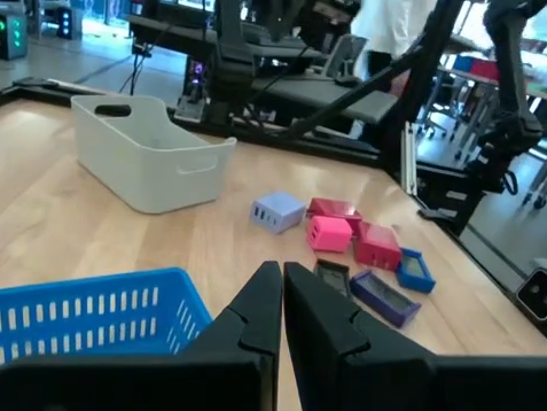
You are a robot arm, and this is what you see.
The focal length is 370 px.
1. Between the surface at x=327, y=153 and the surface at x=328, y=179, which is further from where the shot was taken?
surface at x=327, y=153
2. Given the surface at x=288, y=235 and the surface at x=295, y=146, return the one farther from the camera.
surface at x=295, y=146
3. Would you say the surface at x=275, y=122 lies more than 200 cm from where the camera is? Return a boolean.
False
